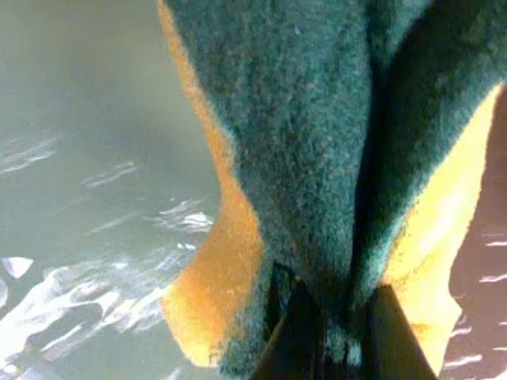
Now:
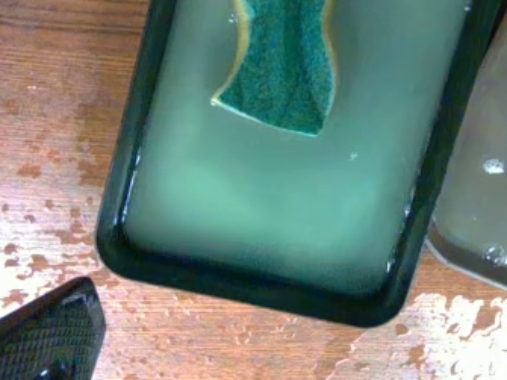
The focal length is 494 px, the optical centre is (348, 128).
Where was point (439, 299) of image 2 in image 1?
out of view
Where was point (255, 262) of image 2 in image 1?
out of view
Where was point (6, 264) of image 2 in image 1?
out of view
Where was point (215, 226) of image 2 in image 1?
out of view
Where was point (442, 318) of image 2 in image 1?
out of view
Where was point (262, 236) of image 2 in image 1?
out of view
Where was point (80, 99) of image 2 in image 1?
out of view
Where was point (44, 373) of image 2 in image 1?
on the gripper
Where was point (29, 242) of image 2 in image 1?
out of view
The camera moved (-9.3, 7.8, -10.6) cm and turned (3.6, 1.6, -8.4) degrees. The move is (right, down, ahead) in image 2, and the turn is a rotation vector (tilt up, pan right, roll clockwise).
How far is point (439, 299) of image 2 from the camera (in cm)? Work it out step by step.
In image 1: out of view, so can't triangulate
Depth ≈ 34.8 cm
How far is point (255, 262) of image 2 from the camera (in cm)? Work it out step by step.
In image 1: out of view, so can't triangulate
Depth ≈ 32.2 cm
